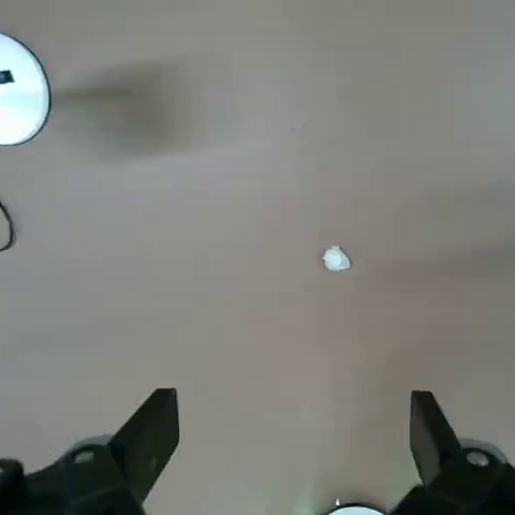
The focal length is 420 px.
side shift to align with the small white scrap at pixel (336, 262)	Right: 2.6 centimeters
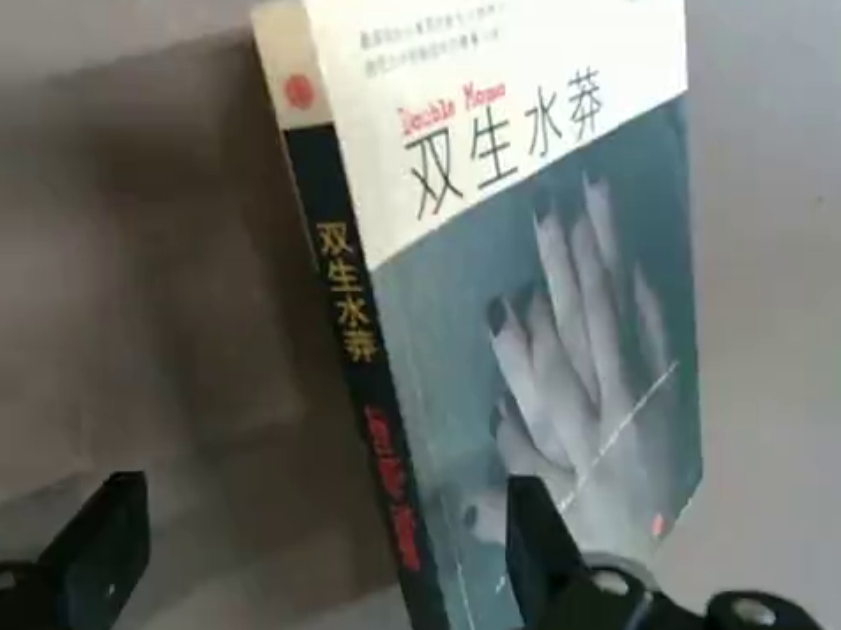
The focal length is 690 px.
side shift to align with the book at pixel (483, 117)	Right: 3.4 centimeters
